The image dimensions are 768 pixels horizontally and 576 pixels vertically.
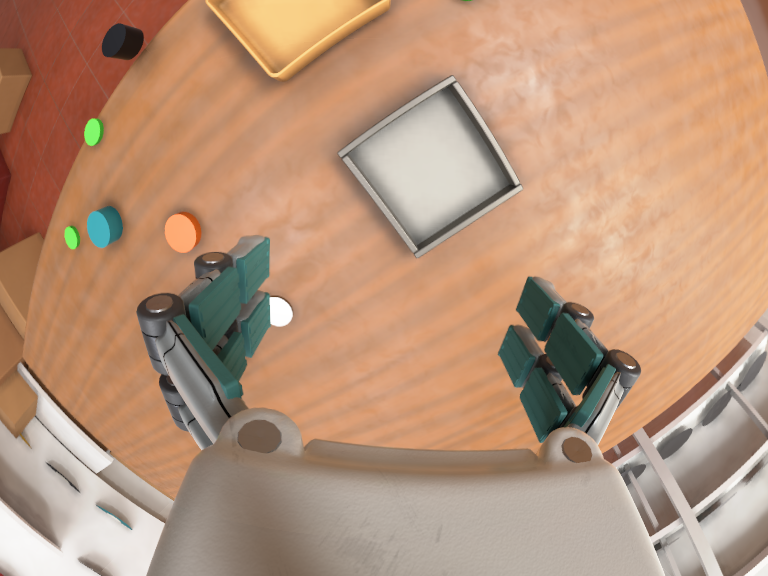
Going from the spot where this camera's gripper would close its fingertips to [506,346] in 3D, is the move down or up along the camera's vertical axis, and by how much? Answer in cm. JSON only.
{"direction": "down", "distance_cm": 2.4}

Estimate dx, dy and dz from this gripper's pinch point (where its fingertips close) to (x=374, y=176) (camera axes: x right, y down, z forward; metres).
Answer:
(-0.016, -0.128, 0.184)

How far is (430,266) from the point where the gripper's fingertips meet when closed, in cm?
24.5

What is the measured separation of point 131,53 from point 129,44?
1.7 cm

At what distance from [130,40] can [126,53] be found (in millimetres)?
18

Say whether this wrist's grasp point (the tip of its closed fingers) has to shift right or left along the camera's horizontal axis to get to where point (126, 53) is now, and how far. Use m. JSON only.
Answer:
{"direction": "left", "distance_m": 0.312}

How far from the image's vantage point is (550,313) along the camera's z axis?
120 millimetres

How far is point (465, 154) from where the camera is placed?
0.321m

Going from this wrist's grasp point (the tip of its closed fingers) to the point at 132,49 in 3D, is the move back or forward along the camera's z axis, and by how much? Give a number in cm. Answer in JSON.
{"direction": "forward", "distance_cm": 6.8}

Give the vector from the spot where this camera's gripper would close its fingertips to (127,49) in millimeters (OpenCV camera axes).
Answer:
(-307, -287, 61)

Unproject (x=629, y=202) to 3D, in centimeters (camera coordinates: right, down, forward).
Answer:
(34.2, -11.9, 34.1)

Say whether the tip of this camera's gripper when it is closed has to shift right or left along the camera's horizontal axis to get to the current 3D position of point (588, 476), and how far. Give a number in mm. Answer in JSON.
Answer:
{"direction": "right", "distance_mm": 33}

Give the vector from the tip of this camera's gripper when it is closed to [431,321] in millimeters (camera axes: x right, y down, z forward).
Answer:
(58, 38, 272)

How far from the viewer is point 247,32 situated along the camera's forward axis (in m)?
0.253

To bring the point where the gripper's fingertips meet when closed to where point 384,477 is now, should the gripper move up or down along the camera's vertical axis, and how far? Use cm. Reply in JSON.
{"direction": "down", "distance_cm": 2.3}

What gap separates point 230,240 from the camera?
368 mm

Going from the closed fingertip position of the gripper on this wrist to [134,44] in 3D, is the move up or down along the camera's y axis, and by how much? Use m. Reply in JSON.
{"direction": "up", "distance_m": 0.296}

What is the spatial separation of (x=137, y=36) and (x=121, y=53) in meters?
0.029

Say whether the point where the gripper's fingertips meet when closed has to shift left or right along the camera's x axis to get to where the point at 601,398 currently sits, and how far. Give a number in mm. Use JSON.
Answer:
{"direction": "right", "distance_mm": 53}

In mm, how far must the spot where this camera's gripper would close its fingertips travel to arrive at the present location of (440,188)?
230
